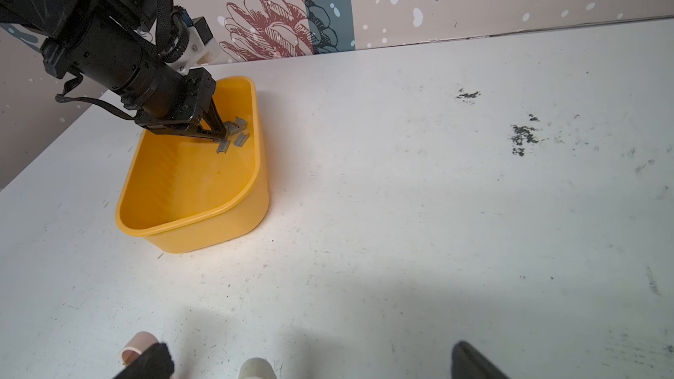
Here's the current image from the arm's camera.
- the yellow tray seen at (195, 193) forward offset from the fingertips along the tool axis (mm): 282
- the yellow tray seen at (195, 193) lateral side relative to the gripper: left
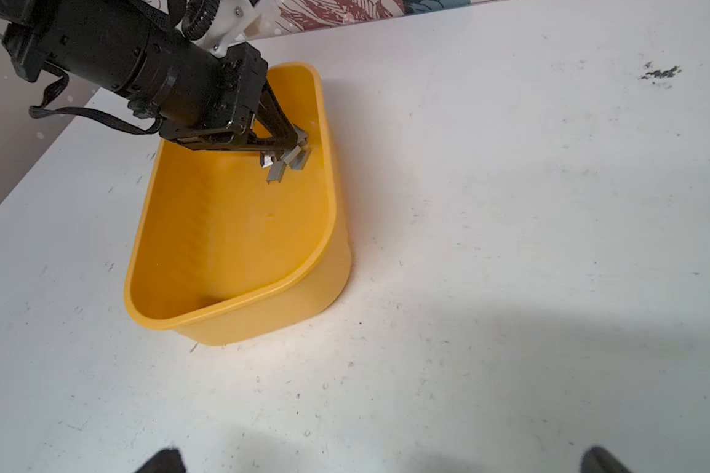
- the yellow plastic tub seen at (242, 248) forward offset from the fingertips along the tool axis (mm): 266
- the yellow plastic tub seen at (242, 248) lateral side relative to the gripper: left
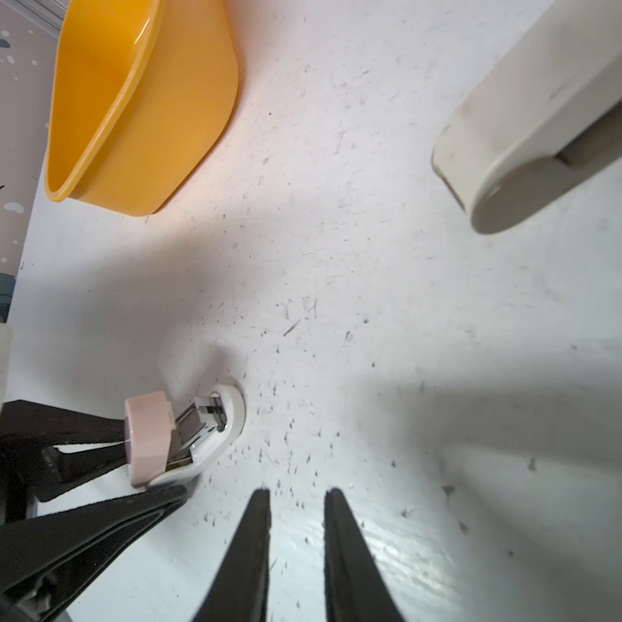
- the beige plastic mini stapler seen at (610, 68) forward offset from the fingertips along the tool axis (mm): 25
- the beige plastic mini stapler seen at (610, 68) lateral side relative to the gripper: right
